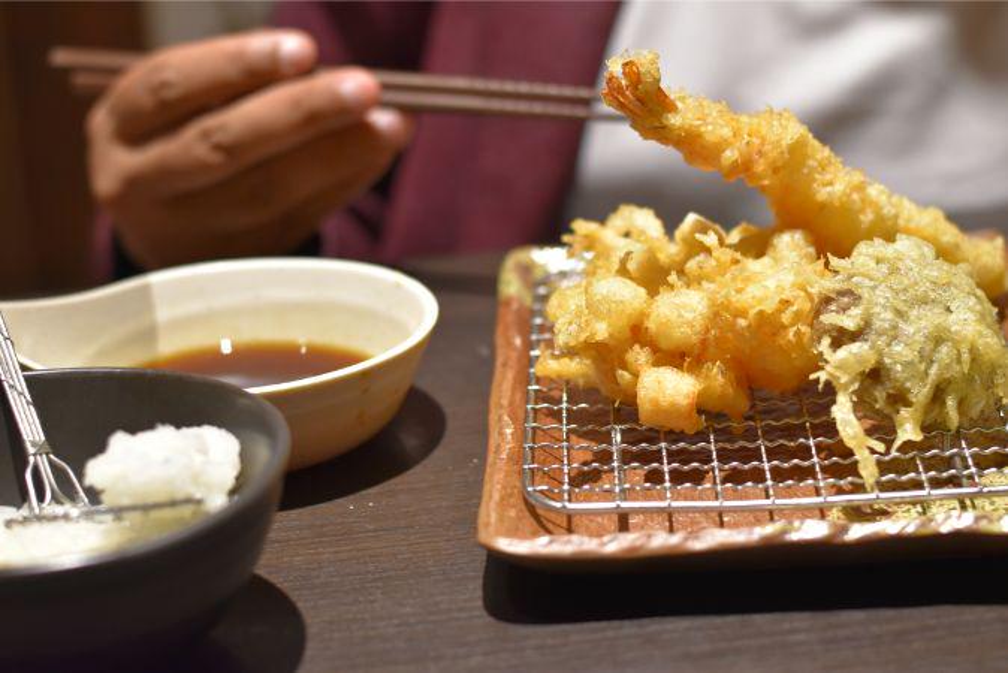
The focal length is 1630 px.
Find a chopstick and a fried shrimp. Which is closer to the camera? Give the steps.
Chopstick: at (395, 87), depth ≈ 58.2 cm
Fried shrimp: at (788, 172), depth ≈ 45.3 cm
Compare the depths: 45.3 < 58.2
Closer: fried shrimp
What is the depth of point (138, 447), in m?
0.375
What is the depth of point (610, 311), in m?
0.438
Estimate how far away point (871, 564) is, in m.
0.400
